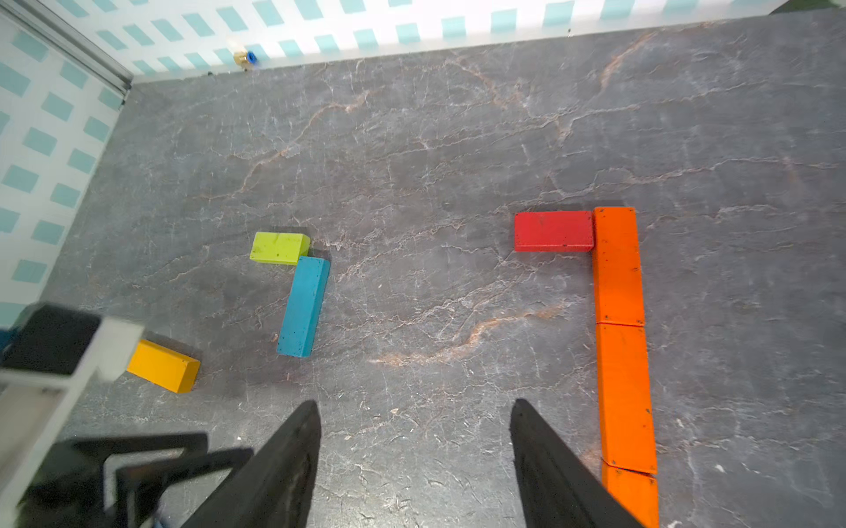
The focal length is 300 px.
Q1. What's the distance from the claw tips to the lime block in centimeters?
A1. 26.8

